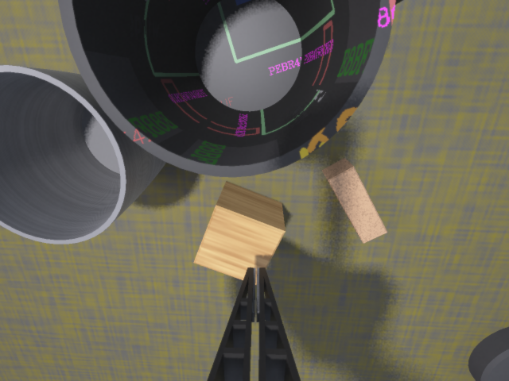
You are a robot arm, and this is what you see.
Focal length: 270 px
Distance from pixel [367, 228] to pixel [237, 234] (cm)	9.4
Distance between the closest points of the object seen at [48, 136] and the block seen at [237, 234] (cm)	4.1
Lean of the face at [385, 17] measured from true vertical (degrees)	90
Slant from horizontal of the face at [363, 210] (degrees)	0
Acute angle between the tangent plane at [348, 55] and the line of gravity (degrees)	2
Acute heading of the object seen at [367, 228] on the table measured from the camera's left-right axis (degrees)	58
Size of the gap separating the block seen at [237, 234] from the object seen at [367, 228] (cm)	3.9
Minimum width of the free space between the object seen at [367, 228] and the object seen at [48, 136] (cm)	10.9
